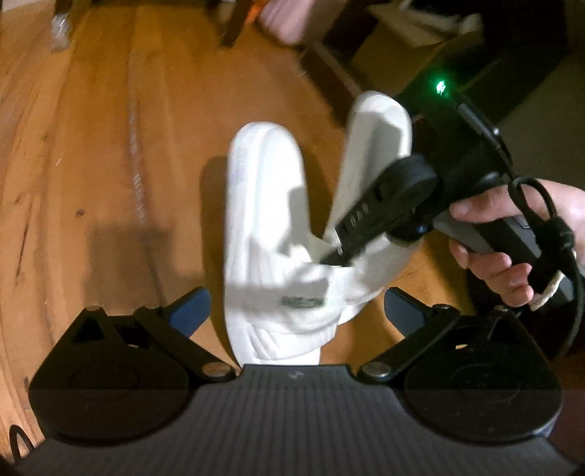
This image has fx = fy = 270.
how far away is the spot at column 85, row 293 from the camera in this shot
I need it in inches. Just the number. 7.9
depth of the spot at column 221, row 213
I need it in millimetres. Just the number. 317
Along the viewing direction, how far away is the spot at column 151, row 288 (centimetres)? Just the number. 24.1
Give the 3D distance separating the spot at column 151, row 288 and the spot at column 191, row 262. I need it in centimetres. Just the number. 5.3
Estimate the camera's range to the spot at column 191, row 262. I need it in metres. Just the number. 0.274
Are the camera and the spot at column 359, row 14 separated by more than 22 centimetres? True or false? true
